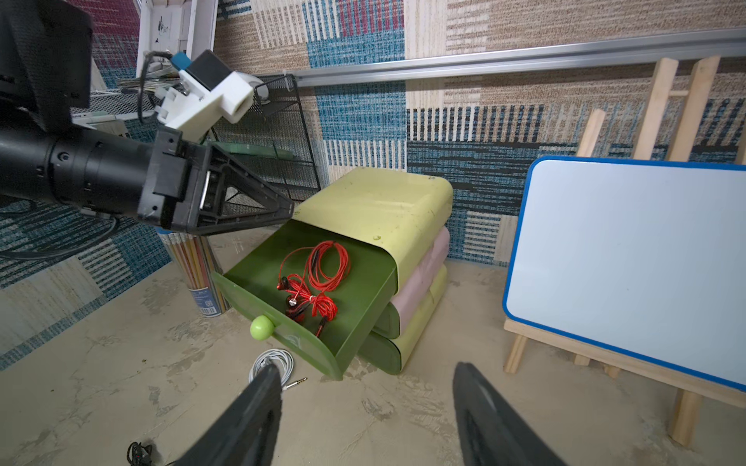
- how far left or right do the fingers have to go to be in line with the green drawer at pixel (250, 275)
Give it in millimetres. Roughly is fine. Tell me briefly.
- For the green drawer at pixel (250, 275): 166 millimeters left.
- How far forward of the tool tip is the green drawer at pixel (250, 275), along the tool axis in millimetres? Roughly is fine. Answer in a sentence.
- I'd say 234 millimeters.
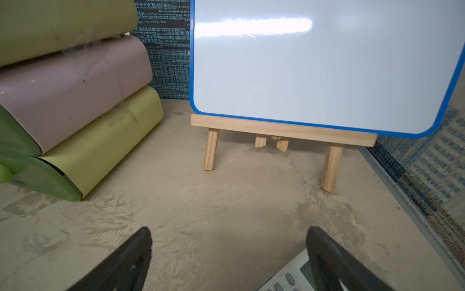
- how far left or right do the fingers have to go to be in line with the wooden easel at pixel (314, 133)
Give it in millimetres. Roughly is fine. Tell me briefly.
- For the wooden easel at pixel (314, 133): 103 millimeters right.
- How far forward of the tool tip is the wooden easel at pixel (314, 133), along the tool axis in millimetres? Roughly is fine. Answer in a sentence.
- I'd say 124 millimeters.
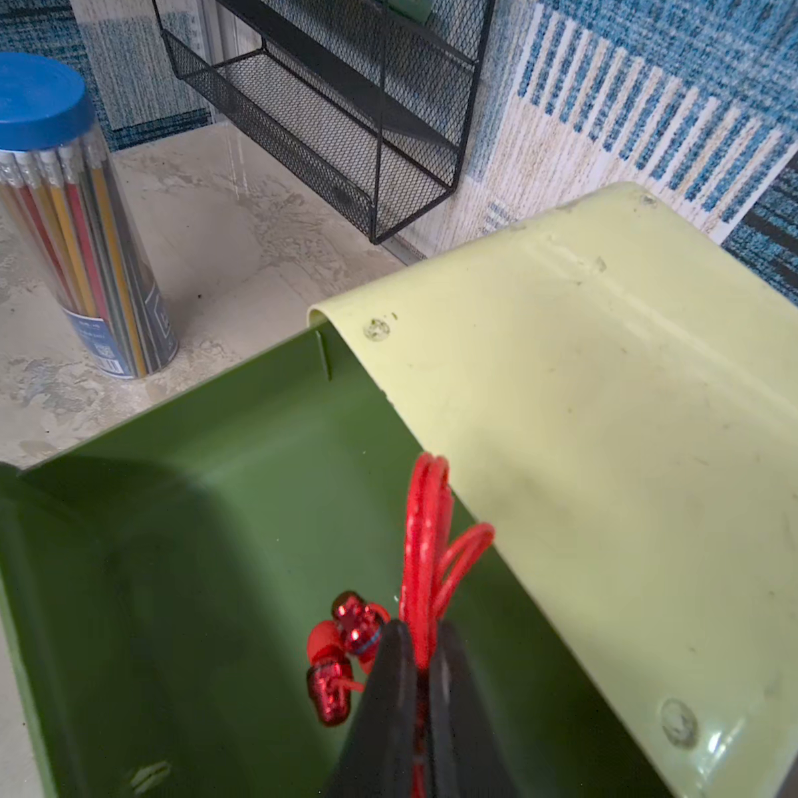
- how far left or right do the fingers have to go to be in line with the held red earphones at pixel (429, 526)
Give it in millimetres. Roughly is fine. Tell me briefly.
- For the held red earphones at pixel (429, 526): 1 millimeter right.
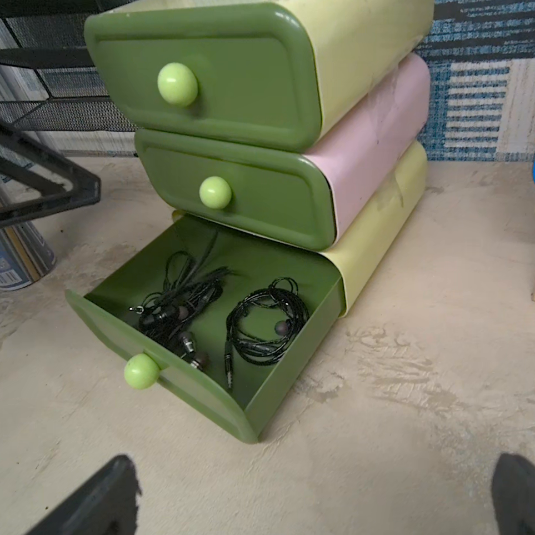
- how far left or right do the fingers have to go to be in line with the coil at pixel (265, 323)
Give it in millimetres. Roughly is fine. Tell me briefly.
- For the coil at pixel (265, 323): 50 millimeters left.
